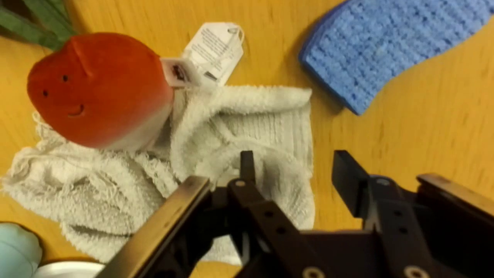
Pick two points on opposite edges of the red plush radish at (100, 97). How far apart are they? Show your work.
True size ≈ 7.0 cm
Opposite edges: (81, 145), (127, 35)
Apparent size = sqrt((127 - 81)^2 + (145 - 35)^2) = 119 px
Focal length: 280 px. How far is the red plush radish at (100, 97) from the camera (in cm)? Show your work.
Distance from the camera = focal length * true size / apparent size = 280 * 7.0 / 119 = 16.5 cm
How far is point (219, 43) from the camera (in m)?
0.20
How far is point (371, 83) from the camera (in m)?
0.19
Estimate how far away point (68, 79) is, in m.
0.15
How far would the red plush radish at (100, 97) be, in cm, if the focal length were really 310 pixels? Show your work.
Distance from the camera = focal length * true size / apparent size = 310 * 7.0 / 119 = 18.2 cm
